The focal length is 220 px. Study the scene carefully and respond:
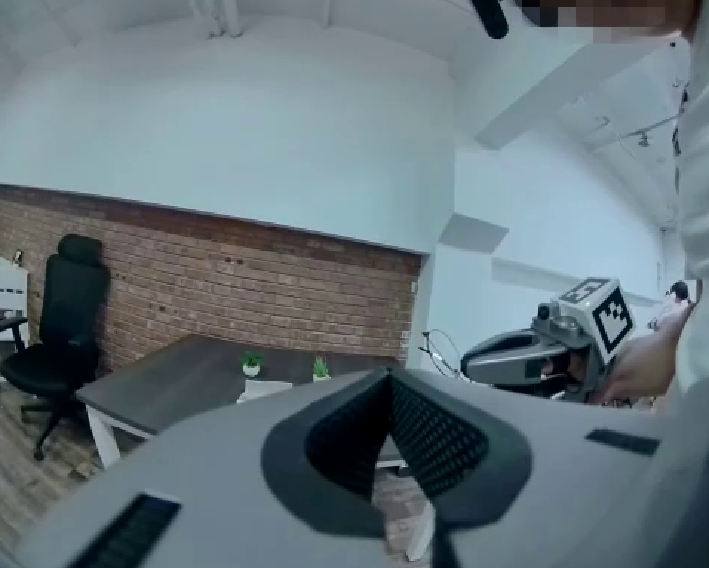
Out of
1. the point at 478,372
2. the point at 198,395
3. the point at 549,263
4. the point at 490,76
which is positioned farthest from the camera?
the point at 549,263

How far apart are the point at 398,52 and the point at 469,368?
2.059m

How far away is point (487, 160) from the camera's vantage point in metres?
1.040

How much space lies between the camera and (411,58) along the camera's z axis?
45.72 inches

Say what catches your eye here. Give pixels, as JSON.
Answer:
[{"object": "black office chair", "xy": [58, 324]}]

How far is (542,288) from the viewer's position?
140.7cm

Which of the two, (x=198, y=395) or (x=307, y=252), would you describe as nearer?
(x=198, y=395)

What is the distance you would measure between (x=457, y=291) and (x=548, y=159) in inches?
58.96

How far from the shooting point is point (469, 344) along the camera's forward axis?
1.218 meters

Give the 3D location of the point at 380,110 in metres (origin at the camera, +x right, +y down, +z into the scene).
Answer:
(0.140, -1.087, 1.153)

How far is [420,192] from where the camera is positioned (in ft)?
3.951

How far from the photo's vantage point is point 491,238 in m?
1.126

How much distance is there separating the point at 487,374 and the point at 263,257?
4.129 ft

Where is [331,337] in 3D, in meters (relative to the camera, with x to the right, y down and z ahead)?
(-0.136, 0.313, 1.316)

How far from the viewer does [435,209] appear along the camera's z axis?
47.37 inches

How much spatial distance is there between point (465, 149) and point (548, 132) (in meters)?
1.303

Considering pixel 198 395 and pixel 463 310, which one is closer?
pixel 198 395

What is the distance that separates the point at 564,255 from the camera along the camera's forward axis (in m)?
1.342
